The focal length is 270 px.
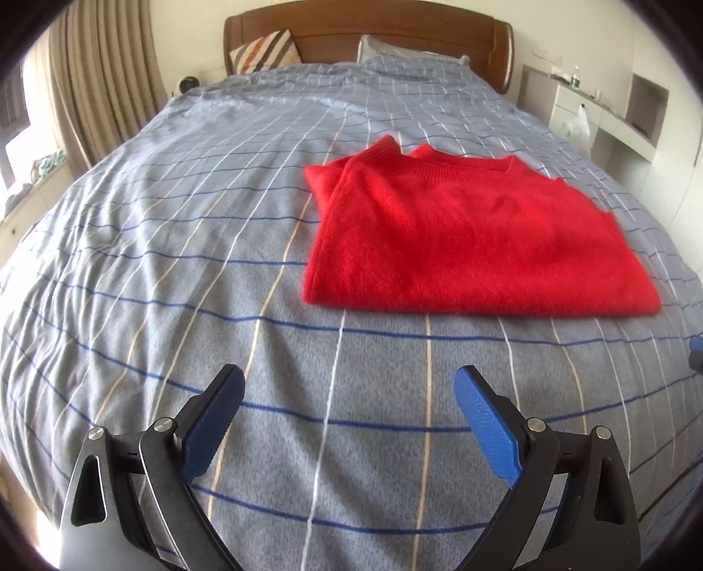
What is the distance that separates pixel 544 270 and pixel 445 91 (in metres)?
0.994

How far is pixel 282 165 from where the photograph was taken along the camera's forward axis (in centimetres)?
29.4

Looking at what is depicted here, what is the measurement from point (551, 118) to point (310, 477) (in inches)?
73.35

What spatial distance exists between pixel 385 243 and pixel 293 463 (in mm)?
135

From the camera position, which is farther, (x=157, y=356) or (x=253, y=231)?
(x=253, y=231)

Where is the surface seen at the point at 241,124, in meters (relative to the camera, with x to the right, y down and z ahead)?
(-0.224, -0.350, 0.462)

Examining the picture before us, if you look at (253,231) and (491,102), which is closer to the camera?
(253,231)

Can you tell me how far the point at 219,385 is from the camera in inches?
3.45

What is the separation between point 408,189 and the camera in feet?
0.733

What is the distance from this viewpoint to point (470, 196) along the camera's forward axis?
0.222 m

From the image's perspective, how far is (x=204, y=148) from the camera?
0.363 metres

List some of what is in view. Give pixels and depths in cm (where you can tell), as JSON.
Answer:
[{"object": "blue checked bedcover", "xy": [175, 263], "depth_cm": 19.0}, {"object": "red knit sweater", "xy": [465, 237], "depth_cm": 17.7}, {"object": "striped cushion", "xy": [263, 50]}, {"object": "wooden headboard", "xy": [370, 27]}]

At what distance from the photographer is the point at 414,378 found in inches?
5.16

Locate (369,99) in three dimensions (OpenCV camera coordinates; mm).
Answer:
(59, -534, 618)

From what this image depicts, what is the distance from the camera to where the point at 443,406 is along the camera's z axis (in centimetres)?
12.0

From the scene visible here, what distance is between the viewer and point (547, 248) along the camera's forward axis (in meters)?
0.172

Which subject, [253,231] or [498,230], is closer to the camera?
[498,230]

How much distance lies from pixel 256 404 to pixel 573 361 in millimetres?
189
